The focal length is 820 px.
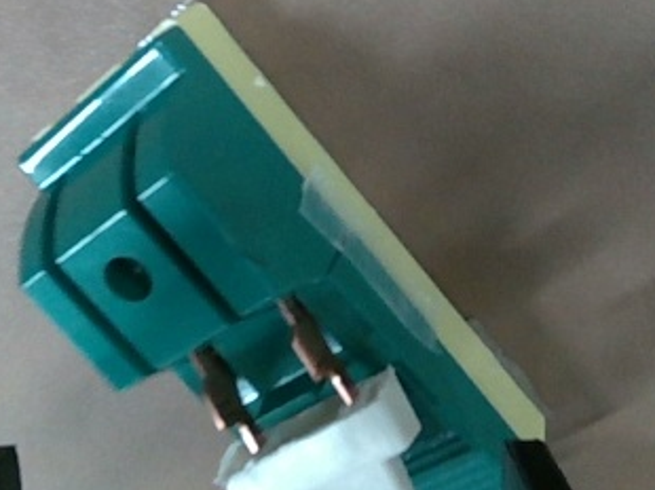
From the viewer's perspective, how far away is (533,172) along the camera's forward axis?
16.2 centimetres

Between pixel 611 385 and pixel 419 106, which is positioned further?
pixel 611 385

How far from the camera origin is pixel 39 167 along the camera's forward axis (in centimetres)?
15.9

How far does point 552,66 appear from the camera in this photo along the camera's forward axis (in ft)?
0.496

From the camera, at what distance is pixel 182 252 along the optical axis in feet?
0.447

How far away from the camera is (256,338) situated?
0.513 feet

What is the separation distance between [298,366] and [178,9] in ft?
0.244

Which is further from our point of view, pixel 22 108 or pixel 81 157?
pixel 22 108

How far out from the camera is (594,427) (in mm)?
188

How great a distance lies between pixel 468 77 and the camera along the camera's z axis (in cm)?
15.6

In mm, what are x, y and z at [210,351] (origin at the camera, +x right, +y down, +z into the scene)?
(-22, 20, 159)

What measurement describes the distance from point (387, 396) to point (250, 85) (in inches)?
2.49

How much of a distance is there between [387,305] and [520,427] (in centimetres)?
4.3

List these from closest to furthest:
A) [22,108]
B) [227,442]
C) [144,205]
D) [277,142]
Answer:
[144,205]
[277,142]
[22,108]
[227,442]

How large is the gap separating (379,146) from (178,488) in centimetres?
11.6

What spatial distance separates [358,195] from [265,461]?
54 millimetres

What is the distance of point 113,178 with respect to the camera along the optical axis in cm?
13.7

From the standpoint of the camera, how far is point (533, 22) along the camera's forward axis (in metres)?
0.148

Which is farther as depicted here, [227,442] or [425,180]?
[227,442]

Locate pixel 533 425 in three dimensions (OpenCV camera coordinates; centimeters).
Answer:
(4.4, 3.8, 18.0)

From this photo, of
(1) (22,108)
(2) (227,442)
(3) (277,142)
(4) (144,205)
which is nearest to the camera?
(4) (144,205)

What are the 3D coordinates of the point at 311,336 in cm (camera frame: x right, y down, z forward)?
(-0.3, 1.6, 14.8)

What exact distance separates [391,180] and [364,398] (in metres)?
0.046
